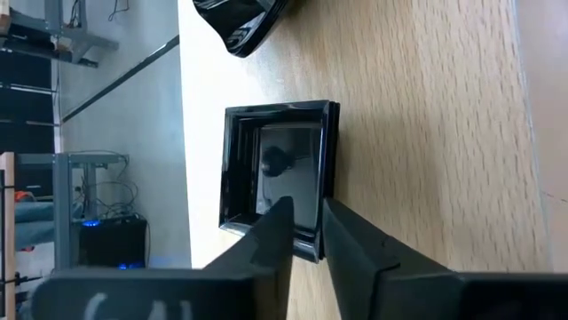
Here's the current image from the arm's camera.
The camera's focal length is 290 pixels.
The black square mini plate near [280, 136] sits 3.7 cm from the gripper's fingertips.
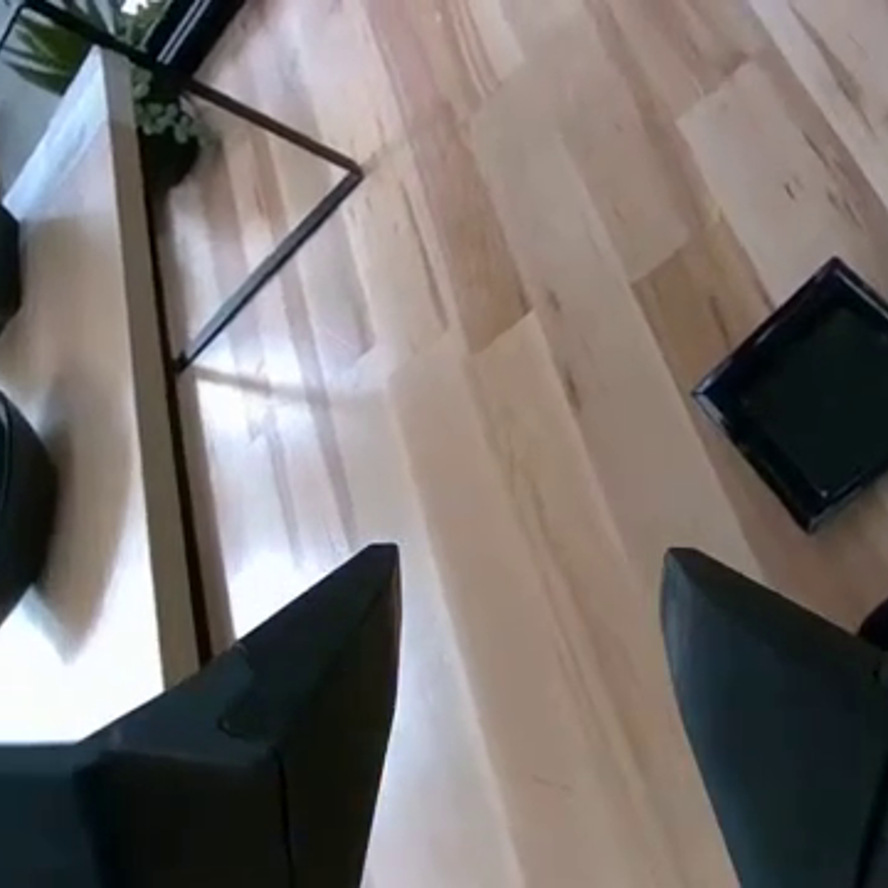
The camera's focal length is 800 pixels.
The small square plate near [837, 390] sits 18.9 cm from the gripper's fingertips.
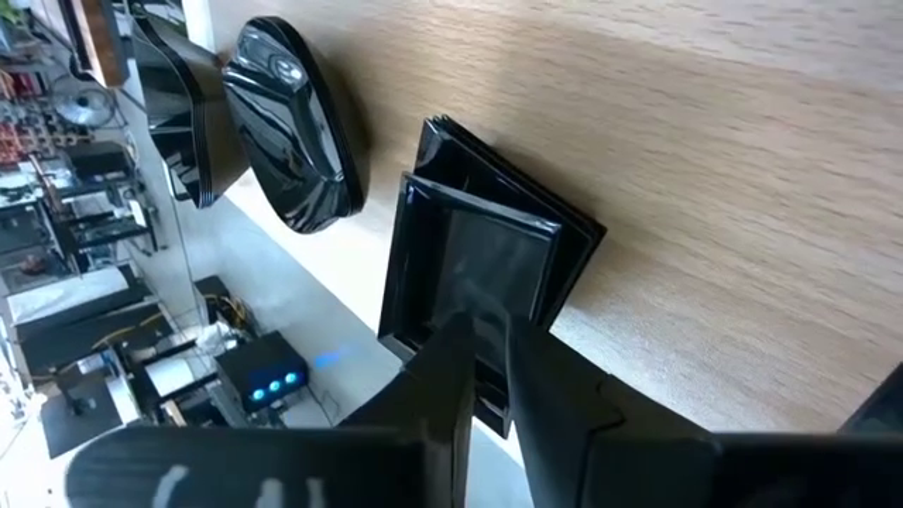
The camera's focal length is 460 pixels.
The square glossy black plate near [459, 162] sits 5.6 cm from the gripper's fingertips.
